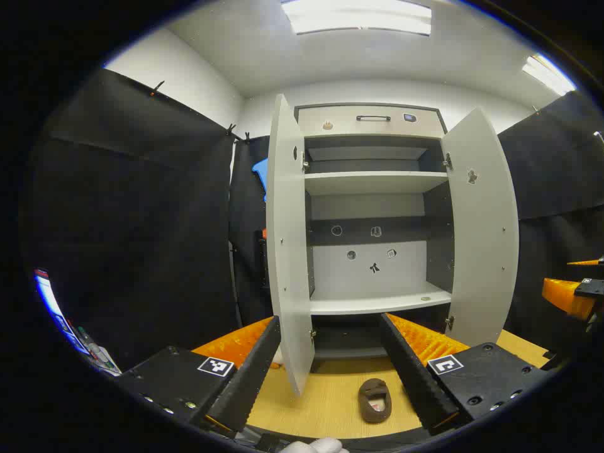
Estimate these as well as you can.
(1) Let me know the depth of the spot at pixel (313, 124). [centimetres] Just the number.
Solution: 59.1
(2) I'd like the distance from the camera to the grey shoe cabinet at (367, 119). [centimetres] Just the number.
Solution: 56.1
(3) What is the Euclidean distance between the spot at pixel (447, 188) and the grey shoe cabinet at (367, 119) (centimetres)? Just the number.
Solution: 38.4
(4) From this vantage point, how far off is the spot at pixel (467, 195) (centimetres)? Just the number.
Solution: 42.3
(5) Which of these two is further from the camera: the spot at pixel (312, 375), the spot at pixel (248, 297)?
Solution: spot at pixel (248, 297)
